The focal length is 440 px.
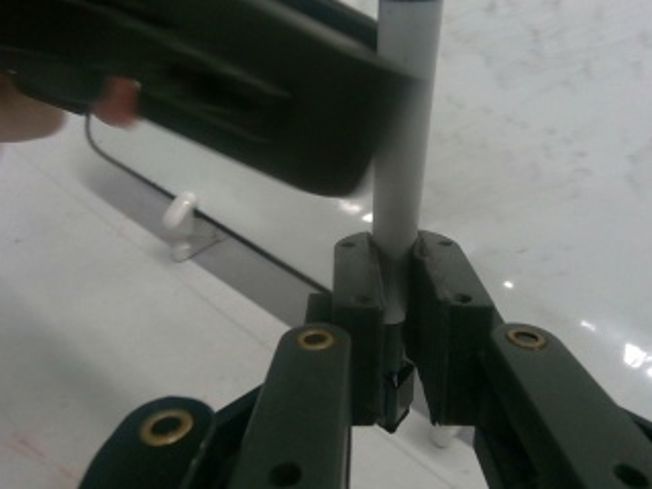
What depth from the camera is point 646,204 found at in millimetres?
167

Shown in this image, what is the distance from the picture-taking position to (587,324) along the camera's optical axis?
16.4 centimetres

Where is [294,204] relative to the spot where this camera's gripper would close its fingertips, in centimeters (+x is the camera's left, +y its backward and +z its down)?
(3.1, -11.3, -2.8)

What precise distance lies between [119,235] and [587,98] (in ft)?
0.856

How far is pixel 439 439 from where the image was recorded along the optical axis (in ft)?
0.604

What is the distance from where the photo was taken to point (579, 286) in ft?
0.552

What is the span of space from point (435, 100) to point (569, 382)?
0.177 meters

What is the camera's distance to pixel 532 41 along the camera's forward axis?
20.2 centimetres

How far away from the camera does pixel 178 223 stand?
0.240 metres

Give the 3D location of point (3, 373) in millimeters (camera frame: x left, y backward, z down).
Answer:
(140, -200, 57)

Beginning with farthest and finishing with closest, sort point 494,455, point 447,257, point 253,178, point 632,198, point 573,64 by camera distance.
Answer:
point 253,178
point 573,64
point 632,198
point 447,257
point 494,455

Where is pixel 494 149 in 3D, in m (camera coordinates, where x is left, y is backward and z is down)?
(-0.076, -0.195, -0.043)

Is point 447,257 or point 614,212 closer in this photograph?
point 447,257

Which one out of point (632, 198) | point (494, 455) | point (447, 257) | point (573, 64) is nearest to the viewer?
point (494, 455)

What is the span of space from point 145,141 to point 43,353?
13.0cm

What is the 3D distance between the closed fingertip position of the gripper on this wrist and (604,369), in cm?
10.7

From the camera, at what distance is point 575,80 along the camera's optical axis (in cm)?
19.0

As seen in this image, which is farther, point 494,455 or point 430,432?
point 430,432

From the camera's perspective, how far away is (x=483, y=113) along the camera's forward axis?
201mm

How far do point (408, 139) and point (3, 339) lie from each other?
0.220 m

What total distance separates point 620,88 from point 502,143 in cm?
5.4

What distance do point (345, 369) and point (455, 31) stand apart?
0.206 meters

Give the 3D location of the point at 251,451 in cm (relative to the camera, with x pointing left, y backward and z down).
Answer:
(0.9, -5.2, 2.4)

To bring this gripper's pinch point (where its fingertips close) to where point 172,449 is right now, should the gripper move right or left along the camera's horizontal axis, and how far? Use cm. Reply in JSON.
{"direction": "left", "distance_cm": 3.5}

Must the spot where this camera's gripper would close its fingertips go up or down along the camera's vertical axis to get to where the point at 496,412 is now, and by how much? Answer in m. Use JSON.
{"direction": "down", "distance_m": 0.020}

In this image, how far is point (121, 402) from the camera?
19.3 centimetres

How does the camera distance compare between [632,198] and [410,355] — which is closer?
[410,355]
